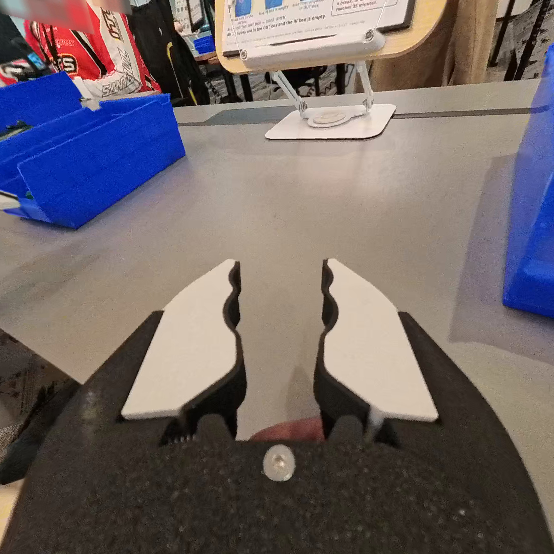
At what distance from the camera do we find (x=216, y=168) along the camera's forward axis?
0.47 m

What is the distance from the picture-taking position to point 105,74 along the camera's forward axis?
1.14 meters

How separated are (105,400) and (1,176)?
61.7 centimetres

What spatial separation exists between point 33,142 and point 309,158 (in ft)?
1.64

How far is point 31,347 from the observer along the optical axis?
253 millimetres

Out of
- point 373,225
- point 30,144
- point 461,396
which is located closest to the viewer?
point 461,396

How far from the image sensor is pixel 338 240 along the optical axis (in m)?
0.28

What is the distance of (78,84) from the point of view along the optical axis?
1.06 m

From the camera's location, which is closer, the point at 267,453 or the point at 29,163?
the point at 267,453

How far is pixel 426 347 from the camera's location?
77mm

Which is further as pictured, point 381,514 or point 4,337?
point 4,337

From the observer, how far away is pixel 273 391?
0.586 ft

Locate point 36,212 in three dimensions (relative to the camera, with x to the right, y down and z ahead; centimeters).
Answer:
(-33.3, -8.9, 37.4)

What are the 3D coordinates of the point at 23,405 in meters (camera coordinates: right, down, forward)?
(-0.559, 0.287, 0.590)

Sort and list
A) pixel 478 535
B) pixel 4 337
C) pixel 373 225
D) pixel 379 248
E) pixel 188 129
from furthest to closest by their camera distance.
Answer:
pixel 188 129 > pixel 4 337 > pixel 373 225 > pixel 379 248 > pixel 478 535

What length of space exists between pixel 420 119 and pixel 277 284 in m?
0.43

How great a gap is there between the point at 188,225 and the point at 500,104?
543 mm

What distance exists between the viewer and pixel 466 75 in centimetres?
127.9

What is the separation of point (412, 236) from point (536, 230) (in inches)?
4.89

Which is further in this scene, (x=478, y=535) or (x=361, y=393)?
(x=361, y=393)

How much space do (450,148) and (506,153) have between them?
64 millimetres

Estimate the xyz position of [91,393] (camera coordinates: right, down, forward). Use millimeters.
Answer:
(-46, 29, 66)

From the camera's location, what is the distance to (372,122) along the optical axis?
474 millimetres
